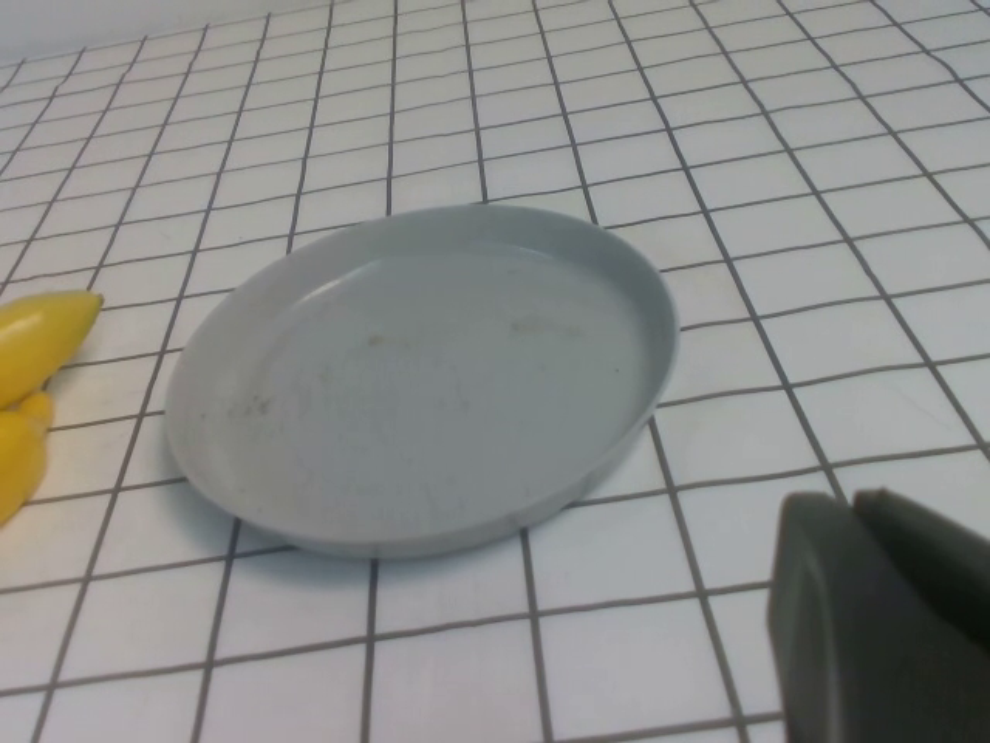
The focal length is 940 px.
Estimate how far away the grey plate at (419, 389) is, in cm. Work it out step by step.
Physical span ≈ 18.7 cm
Edge pixels: (169, 447), (676, 321)
Span in the image = √((676 − 169)² + (447 − 321)²) = 522 px
Distance from the camera = focal length × physical span / span in the image = 940 × 18.7 / 522 = 33.7 cm
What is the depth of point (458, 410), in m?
0.343
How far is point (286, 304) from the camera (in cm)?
40.4
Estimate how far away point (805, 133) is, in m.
0.460
